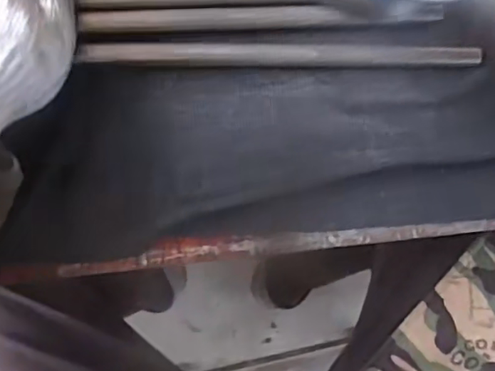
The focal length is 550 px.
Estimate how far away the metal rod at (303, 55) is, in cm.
35.2
